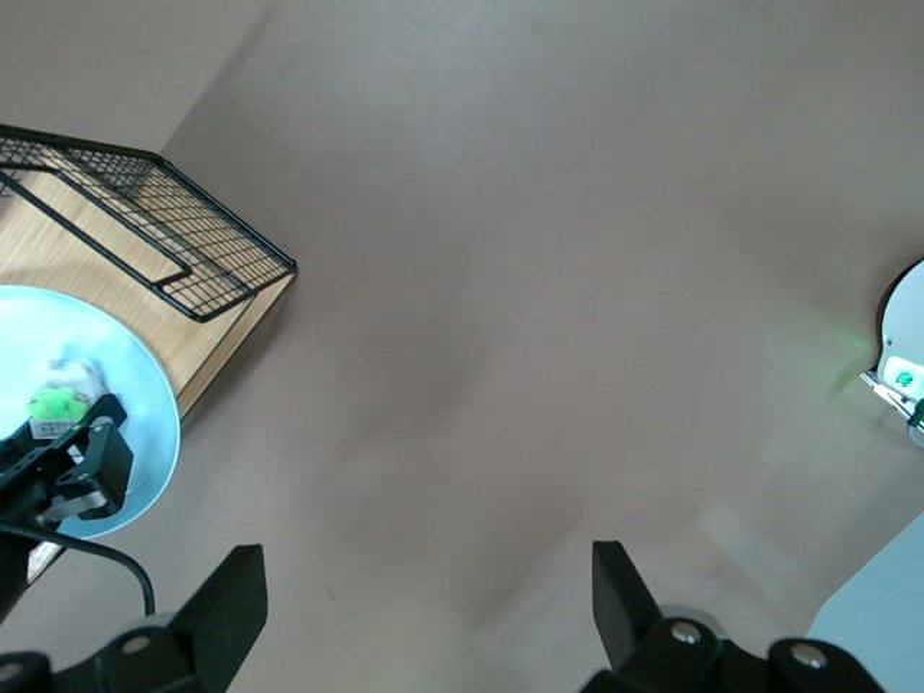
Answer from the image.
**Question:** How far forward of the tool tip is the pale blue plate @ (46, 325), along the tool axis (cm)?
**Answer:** ~21.4 cm

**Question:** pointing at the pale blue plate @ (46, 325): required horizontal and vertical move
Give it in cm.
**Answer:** left by 26.6 cm / up by 5.1 cm

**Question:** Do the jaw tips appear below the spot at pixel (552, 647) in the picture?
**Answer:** no

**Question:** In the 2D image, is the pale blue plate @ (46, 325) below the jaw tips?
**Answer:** no

